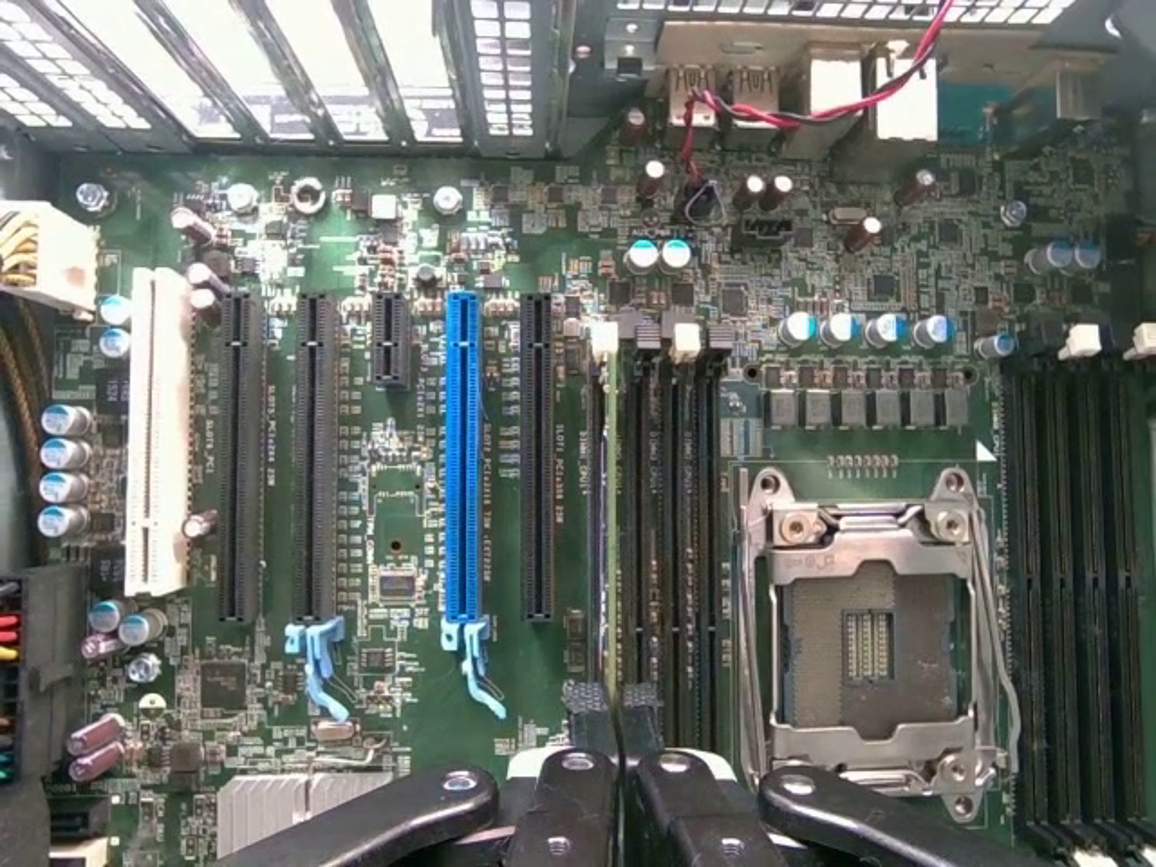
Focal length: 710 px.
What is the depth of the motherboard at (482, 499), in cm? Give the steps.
Physical span ≈ 30.8 cm
Edge pixels: (51, 512), (1129, 481)
Span in the image = √((1129 - 51)² + (512 - 481)²) = 1078 px
Depth = focal length · physical span / span in the image = 710 · 30.8 / 1078 = 20.3 cm
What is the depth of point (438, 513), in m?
0.202
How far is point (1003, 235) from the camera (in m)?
0.216
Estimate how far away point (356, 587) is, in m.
0.200
